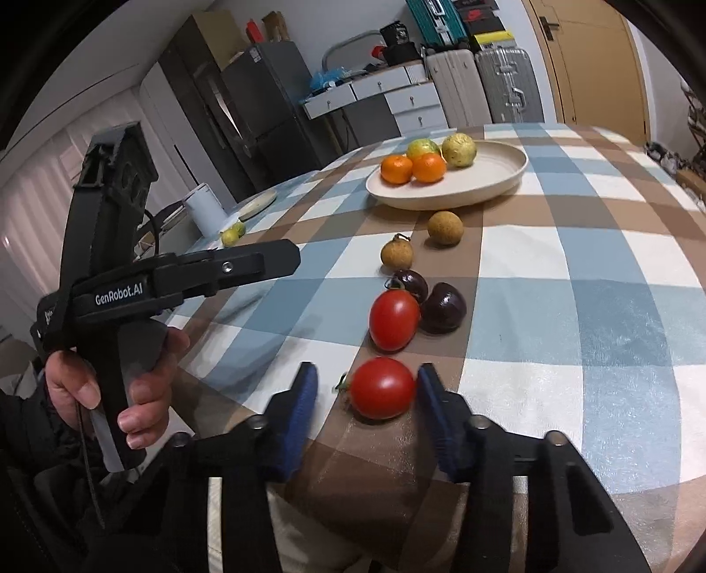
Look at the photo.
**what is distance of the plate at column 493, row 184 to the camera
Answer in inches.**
about 8 in

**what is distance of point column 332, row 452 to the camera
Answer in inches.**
about 5 in

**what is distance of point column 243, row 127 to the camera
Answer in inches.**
about 80 in

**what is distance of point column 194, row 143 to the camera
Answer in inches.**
about 93 in

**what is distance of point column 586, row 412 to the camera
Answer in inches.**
about 4 in

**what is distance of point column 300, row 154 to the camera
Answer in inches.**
about 82 in

